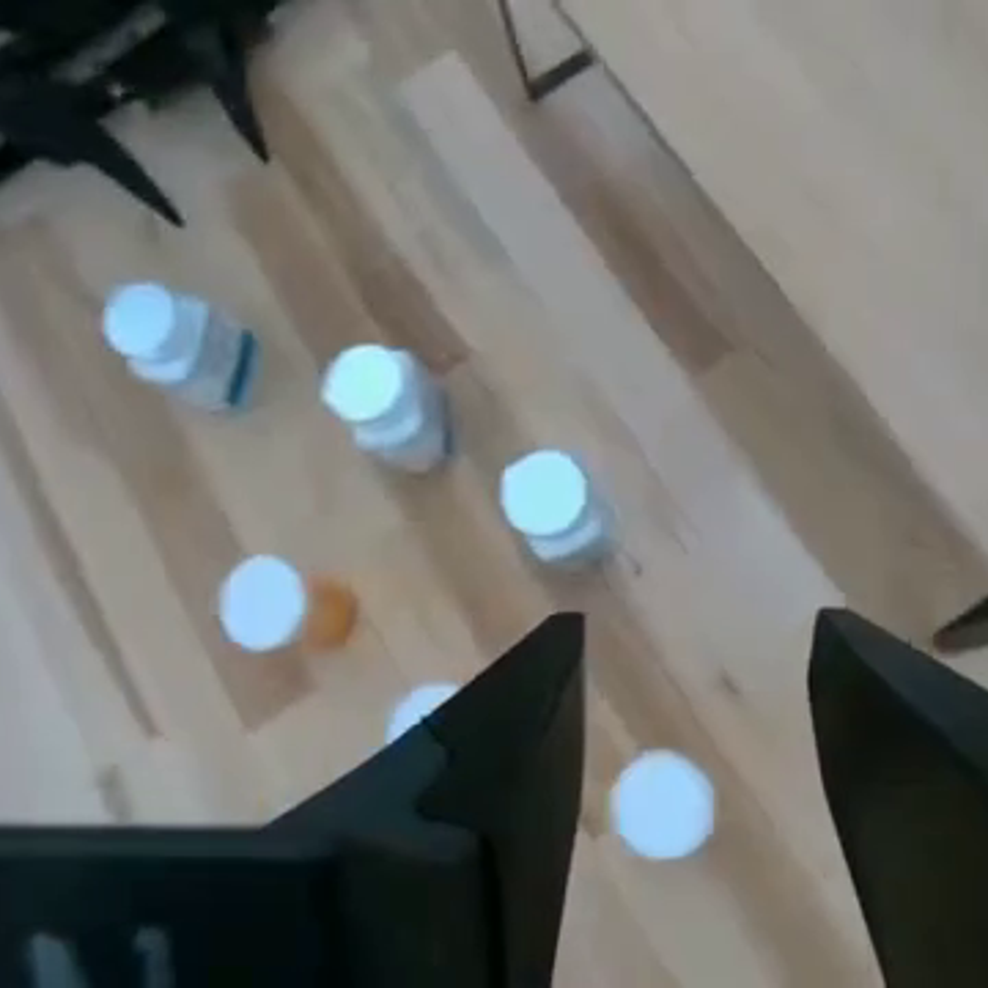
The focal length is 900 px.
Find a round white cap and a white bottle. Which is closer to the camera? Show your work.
Round white cap: at (662, 797), depth ≈ 38.7 cm
White bottle: at (185, 347), depth ≈ 46.2 cm
Comparison: 38.7 < 46.2
Answer: round white cap
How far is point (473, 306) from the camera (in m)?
0.52
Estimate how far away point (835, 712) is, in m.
0.09
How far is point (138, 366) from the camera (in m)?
0.45
